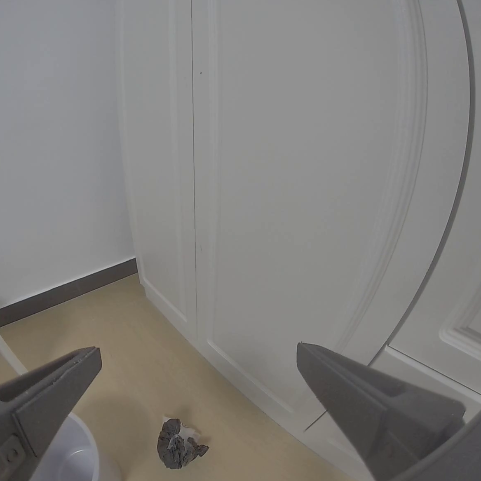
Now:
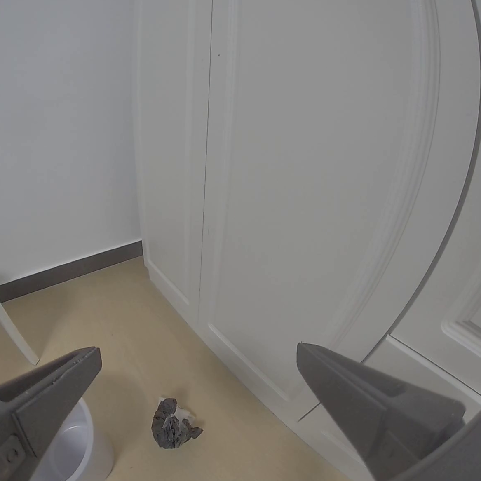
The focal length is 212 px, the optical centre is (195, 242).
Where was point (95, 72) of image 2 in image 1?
[80, 92]
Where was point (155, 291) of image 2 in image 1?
[152, 308]
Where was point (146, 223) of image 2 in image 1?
[138, 237]
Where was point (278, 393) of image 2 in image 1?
[282, 404]
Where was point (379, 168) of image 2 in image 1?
[369, 180]
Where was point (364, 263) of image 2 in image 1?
[359, 275]
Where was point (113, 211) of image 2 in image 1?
[106, 230]
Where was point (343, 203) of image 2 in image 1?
[335, 217]
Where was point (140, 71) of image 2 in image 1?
[124, 90]
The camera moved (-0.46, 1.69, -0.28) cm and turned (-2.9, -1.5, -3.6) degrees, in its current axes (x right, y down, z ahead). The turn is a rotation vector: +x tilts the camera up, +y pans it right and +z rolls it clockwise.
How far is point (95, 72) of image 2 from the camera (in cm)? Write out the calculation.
Match in image 1: (80, 92)
Lens distortion: too large to triangulate
Depth ~ 63.2 cm
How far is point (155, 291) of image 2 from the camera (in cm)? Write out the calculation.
Match in image 1: (152, 308)
Lens distortion: small
Corrected for the turn = (152, 308) rotated by (2.9, 1.5, 3.6) degrees = (155, 294)
Disparity in y = 294 - 291 = 3 px, too small to triangulate
Depth ~ 91.5 cm
